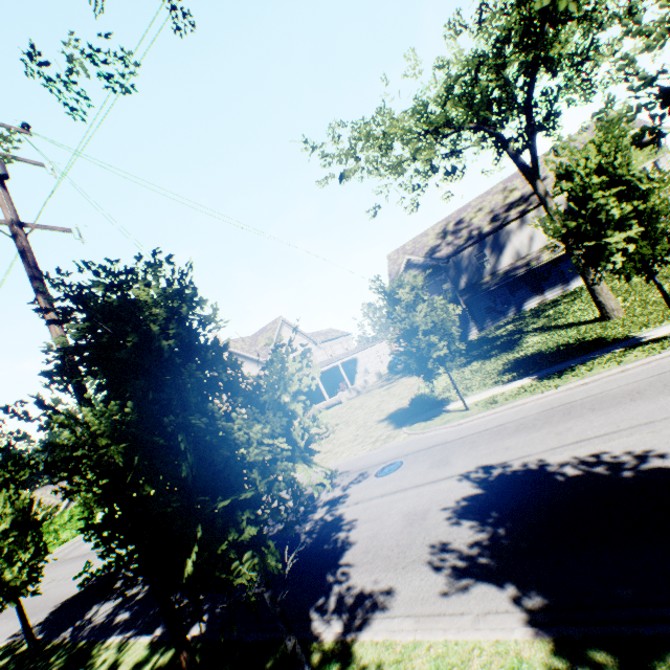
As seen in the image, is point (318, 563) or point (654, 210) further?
point (654, 210)

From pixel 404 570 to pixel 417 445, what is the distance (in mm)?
6661

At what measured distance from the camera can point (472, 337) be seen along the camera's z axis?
27984mm

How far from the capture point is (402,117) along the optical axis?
20.0 meters

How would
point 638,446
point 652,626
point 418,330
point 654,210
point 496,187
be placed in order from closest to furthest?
point 652,626
point 638,446
point 654,210
point 418,330
point 496,187

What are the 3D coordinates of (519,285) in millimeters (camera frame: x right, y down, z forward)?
(14789, -3980, 26812)

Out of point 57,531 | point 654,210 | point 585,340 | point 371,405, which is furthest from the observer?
point 57,531

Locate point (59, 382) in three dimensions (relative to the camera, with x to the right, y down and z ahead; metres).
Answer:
(-2.89, 0.50, 3.52)

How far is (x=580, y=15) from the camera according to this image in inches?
445

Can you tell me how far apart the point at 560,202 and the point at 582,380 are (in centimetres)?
2018

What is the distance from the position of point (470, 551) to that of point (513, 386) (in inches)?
371

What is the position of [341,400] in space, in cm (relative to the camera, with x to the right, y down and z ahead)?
(64, 617, 3158)

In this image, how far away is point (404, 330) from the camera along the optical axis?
13172mm

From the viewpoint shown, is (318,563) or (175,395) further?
(318,563)

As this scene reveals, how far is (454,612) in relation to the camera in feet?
15.6

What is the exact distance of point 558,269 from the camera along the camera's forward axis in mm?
25484

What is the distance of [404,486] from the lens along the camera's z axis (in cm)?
963

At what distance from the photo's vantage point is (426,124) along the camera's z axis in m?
20.0

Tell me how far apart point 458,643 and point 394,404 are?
1723cm

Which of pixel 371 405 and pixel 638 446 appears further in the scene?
pixel 371 405

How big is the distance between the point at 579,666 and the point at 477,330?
27449 mm

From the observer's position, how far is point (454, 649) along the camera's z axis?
13.5 ft

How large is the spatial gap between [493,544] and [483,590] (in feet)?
3.18
